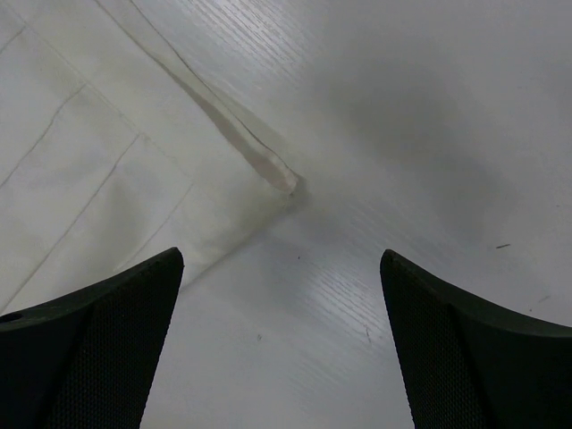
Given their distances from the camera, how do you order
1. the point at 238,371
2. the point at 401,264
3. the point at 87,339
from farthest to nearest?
1. the point at 238,371
2. the point at 401,264
3. the point at 87,339

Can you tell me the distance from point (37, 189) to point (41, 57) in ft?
0.224

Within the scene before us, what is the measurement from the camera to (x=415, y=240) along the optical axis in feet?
0.668

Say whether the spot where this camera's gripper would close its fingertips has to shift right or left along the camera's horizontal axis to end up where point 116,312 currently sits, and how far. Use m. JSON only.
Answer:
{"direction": "left", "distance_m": 0.043}

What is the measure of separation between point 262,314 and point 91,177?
130 millimetres

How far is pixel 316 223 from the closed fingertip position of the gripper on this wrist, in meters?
0.059

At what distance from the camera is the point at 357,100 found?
0.178 m

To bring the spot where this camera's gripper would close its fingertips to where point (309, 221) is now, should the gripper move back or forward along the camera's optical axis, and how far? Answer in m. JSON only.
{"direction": "forward", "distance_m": 0.054}

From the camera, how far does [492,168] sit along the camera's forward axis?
18.6cm

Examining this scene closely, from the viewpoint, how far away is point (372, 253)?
0.682ft

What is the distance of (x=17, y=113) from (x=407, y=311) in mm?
208

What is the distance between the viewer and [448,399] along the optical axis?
0.084 m

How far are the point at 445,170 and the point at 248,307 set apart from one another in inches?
5.69

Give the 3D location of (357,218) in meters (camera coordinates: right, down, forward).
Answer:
(0.037, 0.004, 0.201)

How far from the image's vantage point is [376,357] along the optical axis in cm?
23.5

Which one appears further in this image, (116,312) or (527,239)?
(527,239)

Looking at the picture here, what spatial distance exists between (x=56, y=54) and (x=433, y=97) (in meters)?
0.193

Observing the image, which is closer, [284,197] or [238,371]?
[284,197]

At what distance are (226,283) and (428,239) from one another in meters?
0.126

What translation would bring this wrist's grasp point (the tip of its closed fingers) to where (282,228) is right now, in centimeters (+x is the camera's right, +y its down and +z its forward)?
(-0.1, -1.0, 5.7)

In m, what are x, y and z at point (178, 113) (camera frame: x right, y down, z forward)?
(-0.061, -0.051, 0.183)

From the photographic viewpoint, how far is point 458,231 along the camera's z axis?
0.200 m

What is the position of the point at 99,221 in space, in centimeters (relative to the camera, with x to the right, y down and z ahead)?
(-11.0, 0.5, 19.8)

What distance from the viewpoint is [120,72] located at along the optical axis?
0.178 m

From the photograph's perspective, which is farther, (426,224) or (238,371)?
(238,371)

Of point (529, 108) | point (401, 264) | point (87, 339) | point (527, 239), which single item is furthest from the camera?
point (527, 239)

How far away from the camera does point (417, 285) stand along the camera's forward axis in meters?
0.103
